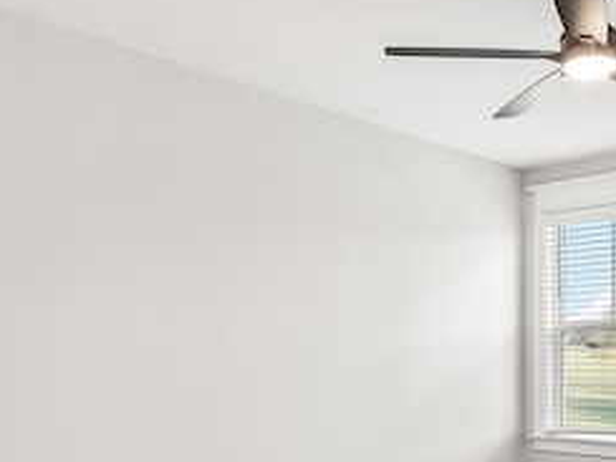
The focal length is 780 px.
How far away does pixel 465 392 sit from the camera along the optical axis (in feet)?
15.6

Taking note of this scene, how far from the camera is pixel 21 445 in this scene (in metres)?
3.24

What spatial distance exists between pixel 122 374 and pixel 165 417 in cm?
27

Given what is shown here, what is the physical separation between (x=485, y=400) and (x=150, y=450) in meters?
2.25

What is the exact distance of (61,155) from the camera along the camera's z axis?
3.51 m

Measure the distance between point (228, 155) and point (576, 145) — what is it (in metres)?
2.10

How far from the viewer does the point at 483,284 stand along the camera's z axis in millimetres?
4966

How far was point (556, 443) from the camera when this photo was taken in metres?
4.81

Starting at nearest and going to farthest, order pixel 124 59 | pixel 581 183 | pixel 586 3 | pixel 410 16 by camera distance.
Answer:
pixel 586 3 → pixel 410 16 → pixel 124 59 → pixel 581 183

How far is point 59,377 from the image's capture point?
3361 mm

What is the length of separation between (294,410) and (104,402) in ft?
3.08

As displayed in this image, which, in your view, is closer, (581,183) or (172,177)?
(172,177)

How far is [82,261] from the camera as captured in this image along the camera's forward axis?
11.4ft

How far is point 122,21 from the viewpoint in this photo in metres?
3.46

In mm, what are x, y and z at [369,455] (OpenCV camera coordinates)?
(342, 1247, 4239)

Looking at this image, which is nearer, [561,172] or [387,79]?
[387,79]

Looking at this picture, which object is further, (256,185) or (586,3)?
(256,185)

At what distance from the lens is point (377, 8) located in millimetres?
3070

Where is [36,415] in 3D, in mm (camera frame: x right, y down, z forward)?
(-1015, 736, 3292)

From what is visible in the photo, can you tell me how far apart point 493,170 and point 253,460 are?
2507mm

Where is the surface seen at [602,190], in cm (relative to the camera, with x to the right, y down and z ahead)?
(187, -28, 476)

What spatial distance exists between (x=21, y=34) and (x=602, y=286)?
338 centimetres

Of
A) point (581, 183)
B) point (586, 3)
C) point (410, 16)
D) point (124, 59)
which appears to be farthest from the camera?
point (581, 183)
